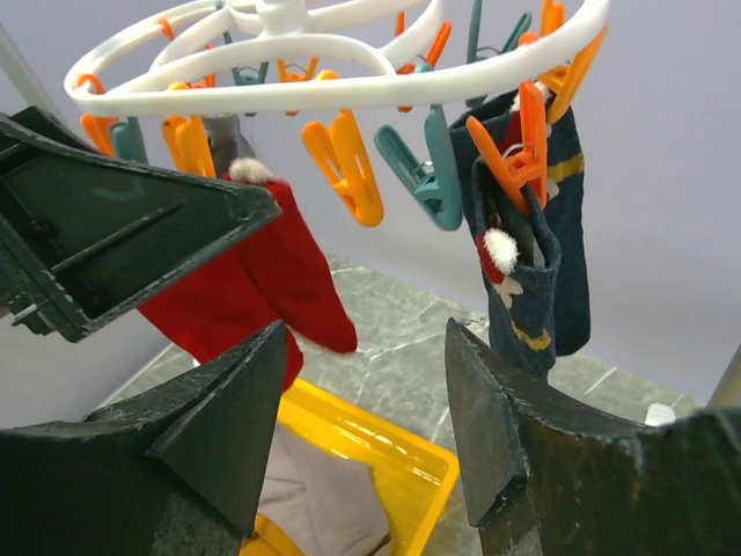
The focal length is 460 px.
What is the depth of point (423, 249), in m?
0.737
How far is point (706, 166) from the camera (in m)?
0.414
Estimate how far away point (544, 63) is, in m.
0.163
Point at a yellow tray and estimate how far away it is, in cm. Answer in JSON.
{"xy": [415, 472], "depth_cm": 55.9}
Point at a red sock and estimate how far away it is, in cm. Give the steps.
Position in the image: (212, 309)
Edge pixels: (168, 338), (254, 283)
Apparent size = sqrt((254 - 168)**2 + (338 - 283)**2) = 102 px
Real size ~ 5.9 cm
Depth = focal length * real size / apparent size = 460 * 5.9 / 102 = 26.6 cm
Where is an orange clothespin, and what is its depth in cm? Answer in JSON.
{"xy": [338, 151], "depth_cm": 20.9}
